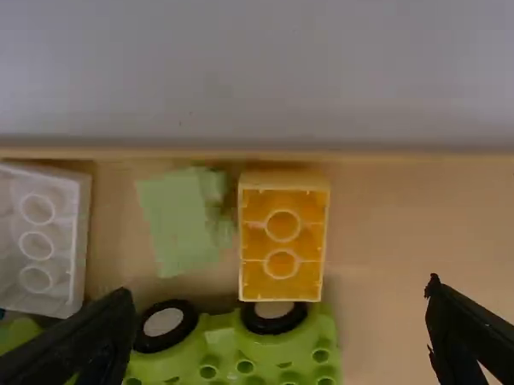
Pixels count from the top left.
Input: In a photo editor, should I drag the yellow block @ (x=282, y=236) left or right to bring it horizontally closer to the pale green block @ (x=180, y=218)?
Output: left
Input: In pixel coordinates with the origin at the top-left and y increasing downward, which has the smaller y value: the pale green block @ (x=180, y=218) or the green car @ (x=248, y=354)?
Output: the pale green block
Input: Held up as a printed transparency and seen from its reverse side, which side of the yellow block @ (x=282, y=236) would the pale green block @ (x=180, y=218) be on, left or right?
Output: right
